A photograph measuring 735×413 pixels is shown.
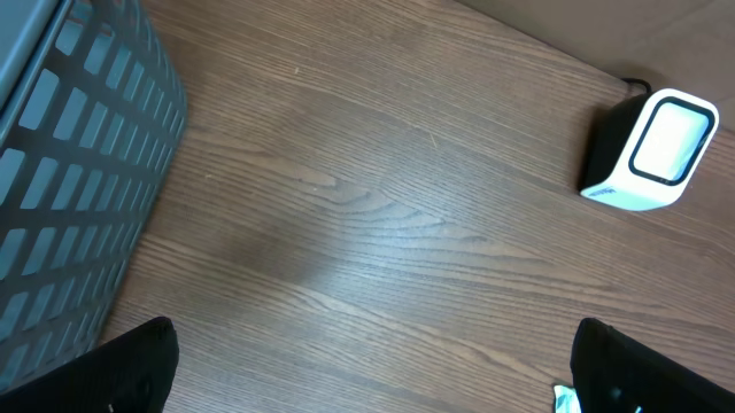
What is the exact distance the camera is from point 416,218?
0.425m

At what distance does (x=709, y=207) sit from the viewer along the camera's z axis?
48.7 cm

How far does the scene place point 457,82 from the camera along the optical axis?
44.3 centimetres

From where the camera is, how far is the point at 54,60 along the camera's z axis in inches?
6.53

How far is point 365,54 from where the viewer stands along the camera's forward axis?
427mm

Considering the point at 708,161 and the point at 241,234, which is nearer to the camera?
the point at 241,234

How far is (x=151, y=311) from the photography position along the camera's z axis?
378 millimetres

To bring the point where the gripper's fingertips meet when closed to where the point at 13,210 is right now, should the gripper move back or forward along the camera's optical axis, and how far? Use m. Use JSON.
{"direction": "forward", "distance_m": 0.080}

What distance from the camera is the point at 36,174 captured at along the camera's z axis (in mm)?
182

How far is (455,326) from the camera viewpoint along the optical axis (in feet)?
1.398

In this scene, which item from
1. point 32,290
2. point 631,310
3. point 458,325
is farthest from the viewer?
point 631,310

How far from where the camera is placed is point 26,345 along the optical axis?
231mm

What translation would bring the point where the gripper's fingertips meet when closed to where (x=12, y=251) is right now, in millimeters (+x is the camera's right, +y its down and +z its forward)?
(-178, -12, 90)

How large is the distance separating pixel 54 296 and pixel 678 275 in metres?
0.648

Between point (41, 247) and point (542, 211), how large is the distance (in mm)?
463

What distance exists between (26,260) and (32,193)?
0.042 metres

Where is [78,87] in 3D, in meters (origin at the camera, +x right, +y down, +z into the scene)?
(-0.150, -0.062, 0.190)

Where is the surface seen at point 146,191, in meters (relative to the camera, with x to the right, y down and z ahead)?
(-0.206, -0.016, 0.341)

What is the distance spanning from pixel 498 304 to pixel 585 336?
14.78 inches

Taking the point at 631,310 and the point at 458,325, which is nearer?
the point at 458,325

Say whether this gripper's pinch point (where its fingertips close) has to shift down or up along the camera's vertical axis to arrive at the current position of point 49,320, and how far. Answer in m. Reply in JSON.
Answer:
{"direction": "down", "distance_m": 0.042}

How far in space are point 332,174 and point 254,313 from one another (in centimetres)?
17.0

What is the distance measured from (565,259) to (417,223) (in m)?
0.192

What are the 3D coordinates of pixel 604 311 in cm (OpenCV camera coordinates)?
(29.0, 12.8, 45.6)

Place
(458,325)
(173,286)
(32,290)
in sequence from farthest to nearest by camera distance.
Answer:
(458,325) > (173,286) > (32,290)

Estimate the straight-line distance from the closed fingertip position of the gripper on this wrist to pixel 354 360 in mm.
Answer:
339

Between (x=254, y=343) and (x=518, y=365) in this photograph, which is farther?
(x=518, y=365)
